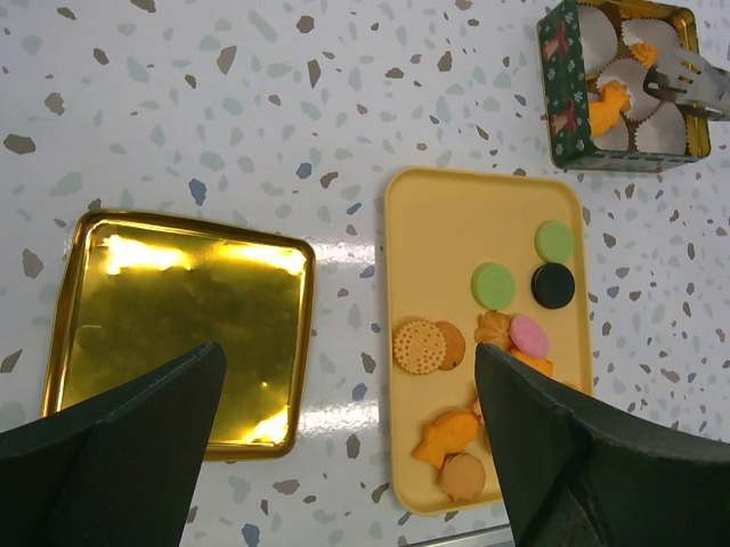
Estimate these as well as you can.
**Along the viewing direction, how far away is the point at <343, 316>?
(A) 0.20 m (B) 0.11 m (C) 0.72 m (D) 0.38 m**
(D) 0.38 m

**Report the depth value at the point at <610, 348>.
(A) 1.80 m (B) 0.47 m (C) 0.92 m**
(B) 0.47 m

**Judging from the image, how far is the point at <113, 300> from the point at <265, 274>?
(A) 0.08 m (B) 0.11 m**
(B) 0.11 m

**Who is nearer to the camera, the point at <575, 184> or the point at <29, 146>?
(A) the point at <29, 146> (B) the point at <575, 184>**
(A) the point at <29, 146>

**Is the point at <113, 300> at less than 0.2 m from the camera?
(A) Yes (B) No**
(B) No

